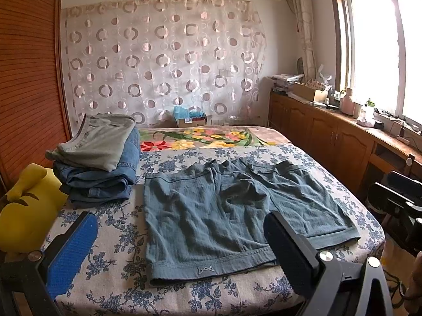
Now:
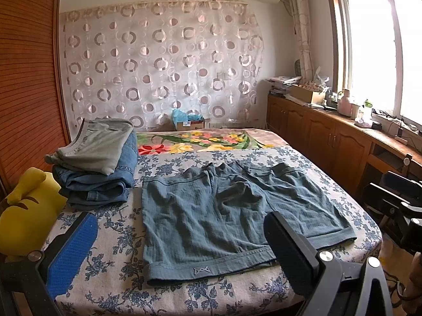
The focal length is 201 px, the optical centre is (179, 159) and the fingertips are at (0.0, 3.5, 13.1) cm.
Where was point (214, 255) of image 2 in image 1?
[218, 254]
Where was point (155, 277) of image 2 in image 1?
[158, 276]
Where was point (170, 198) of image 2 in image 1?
[173, 195]
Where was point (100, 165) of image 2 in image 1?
[102, 161]
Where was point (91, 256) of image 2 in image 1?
[93, 254]
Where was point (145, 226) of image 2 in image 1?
[147, 224]
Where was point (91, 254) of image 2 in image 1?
[93, 252]
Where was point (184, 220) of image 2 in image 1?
[187, 218]
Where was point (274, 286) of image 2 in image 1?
[279, 286]
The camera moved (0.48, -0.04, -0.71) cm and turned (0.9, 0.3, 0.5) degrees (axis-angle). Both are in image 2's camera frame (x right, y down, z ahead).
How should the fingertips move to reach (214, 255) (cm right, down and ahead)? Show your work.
Match in image 1: (218, 254)
Lens distortion: too large to triangulate
Depth by eye: about 26.9 cm
Right of the camera: about 5.1 cm
Down from the camera: about 14.2 cm
From the fingertips = (right, down, depth) - fingertips = (5.1, 14.2, 26.9) - (0.0, 3.5, 13.1) = (5.1, 10.7, 13.8) cm
Would closing now pinch that exact spot? no
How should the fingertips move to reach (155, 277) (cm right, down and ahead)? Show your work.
Match in image 1: (158, 276)
Lens distortion: too large to triangulate
Depth by eye: about 21.9 cm
Right of the camera: about -3.0 cm
Down from the camera: about 14.8 cm
From the fingertips = (right, down, depth) - fingertips = (-3.0, 14.8, 21.9) - (0.0, 3.5, 13.1) = (-3.0, 11.3, 8.8) cm
Would closing now pinch that exact spot? no
